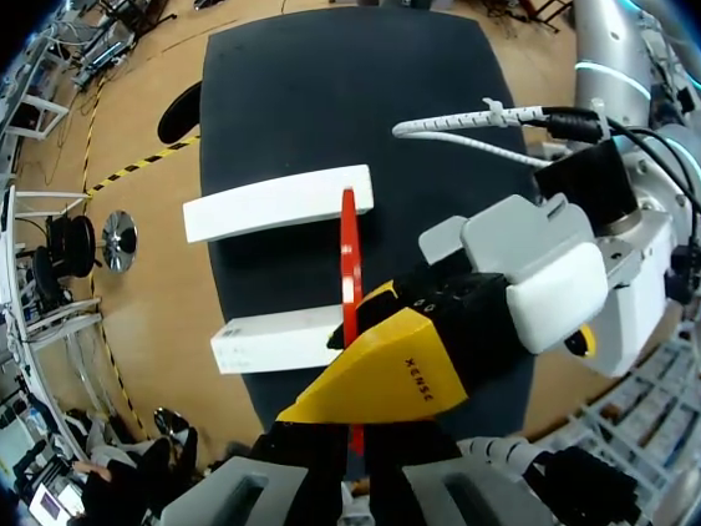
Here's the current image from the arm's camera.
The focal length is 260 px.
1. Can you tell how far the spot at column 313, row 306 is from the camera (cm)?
47.3 centimeters
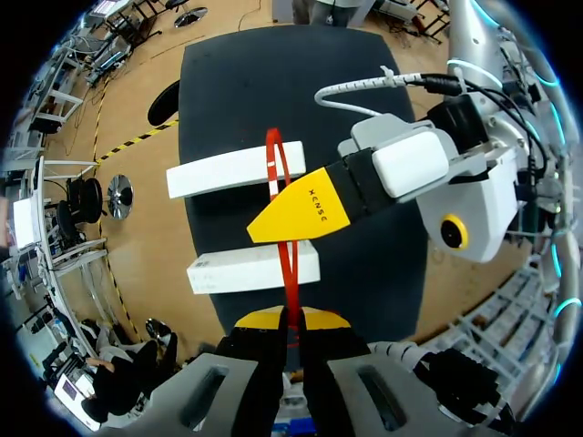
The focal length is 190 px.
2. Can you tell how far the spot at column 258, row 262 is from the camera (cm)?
36.6 centimeters
